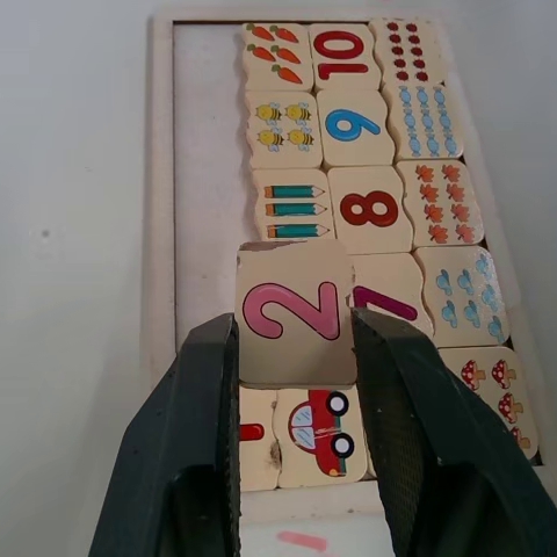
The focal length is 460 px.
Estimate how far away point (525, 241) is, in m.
0.170
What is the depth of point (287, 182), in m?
0.166
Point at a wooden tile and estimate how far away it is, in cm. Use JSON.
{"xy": [371, 223], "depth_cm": 16.2}
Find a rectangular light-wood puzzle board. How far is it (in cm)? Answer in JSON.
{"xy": [222, 127], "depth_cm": 17.6}
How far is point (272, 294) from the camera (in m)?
0.100
